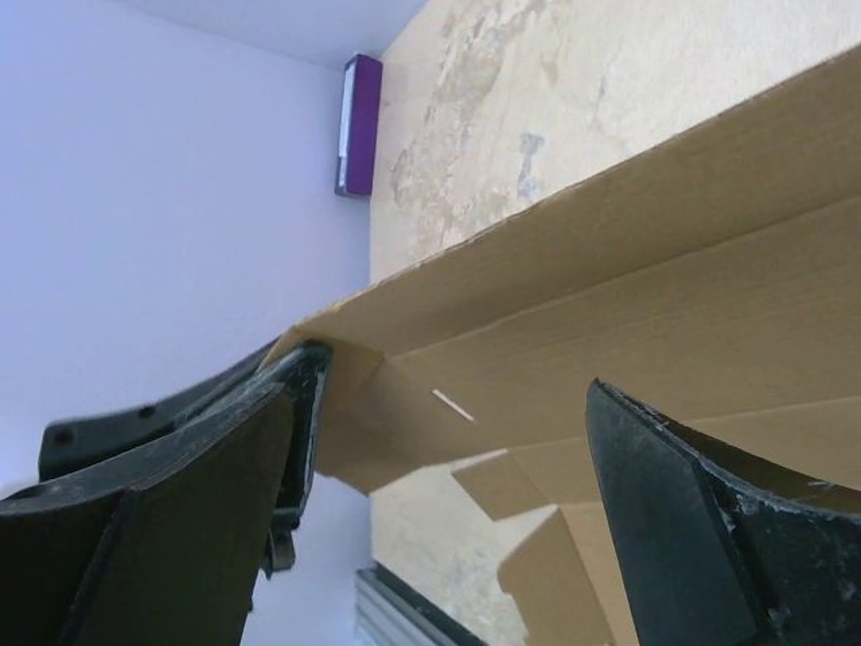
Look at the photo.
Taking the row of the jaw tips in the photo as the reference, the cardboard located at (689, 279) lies above it.
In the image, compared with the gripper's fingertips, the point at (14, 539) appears lower.
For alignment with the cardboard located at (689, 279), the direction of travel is right.
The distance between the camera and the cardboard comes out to 16 cm.
